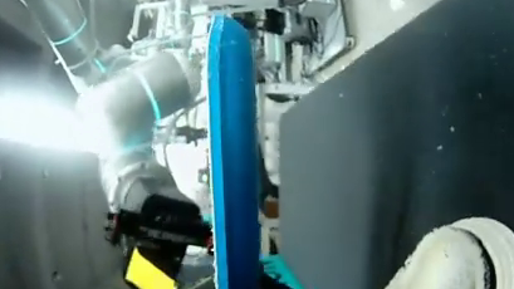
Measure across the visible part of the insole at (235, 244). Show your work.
True size ≈ 1.3 cm
Opposite edges: (215, 245), (259, 244)
Size in pixels = √((259 − 215)² + (245 − 244)²) = 44 px
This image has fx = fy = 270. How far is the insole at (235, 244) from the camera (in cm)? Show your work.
Distance from the camera = focal length × true size / size in pixels = 270 × 1.3 / 44 = 8.0 cm
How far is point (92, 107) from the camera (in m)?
0.292
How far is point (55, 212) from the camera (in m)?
3.084
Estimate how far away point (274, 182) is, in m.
1.308
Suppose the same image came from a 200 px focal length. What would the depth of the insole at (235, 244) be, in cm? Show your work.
Distance from the camera = focal length × true size / size in pixels = 200 × 1.3 / 44 = 5.9 cm
